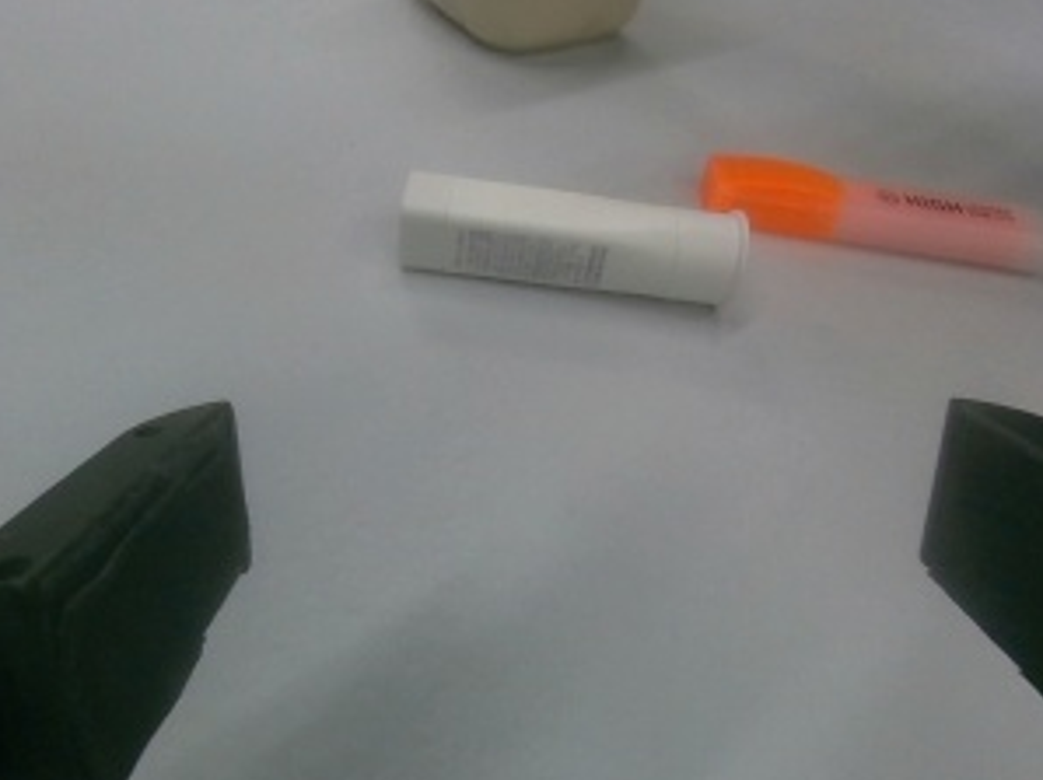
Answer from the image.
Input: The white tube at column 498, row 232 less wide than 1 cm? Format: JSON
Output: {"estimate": false}
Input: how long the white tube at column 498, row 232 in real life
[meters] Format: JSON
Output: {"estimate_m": 0.088}
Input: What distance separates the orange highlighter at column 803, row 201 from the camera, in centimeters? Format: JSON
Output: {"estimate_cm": 23.6}
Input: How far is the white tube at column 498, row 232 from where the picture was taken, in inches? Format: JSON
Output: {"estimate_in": 7.5}
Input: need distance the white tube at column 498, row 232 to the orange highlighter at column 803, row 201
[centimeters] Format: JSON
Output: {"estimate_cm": 10.5}
